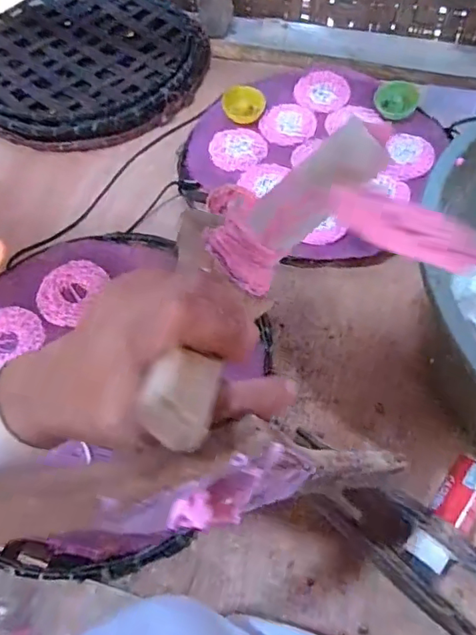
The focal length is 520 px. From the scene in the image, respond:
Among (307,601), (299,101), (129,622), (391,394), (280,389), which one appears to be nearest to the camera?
(280,389)

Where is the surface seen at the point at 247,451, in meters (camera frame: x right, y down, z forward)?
(0.004, 0.049, 0.201)

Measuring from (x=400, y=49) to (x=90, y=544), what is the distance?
2.881ft

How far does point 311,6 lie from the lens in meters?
0.895

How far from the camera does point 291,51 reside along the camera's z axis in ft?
2.934

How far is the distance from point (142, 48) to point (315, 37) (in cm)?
31.9

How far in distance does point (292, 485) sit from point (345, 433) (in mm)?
293

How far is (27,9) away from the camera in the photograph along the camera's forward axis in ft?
2.973

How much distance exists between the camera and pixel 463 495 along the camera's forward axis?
0.450 meters

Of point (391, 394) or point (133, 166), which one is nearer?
point (391, 394)

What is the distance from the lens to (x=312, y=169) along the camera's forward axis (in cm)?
26.1

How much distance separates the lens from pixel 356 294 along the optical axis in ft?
1.989

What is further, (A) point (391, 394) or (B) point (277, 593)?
(A) point (391, 394)

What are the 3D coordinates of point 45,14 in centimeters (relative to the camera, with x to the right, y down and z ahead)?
(-34.5, -54.5, 88.7)

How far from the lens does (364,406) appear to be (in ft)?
1.782

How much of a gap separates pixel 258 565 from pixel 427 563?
0.143 metres

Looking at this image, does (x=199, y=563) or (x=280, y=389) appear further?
(x=199, y=563)

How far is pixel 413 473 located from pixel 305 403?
121 millimetres

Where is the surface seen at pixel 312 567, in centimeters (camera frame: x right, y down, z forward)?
(6.6, 21.6, 47.9)

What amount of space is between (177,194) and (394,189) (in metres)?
0.284

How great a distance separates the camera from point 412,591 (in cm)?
41.9

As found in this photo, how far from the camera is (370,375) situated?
1.830 feet

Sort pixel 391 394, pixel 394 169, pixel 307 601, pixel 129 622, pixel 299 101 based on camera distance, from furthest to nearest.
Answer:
pixel 299 101
pixel 394 169
pixel 391 394
pixel 307 601
pixel 129 622
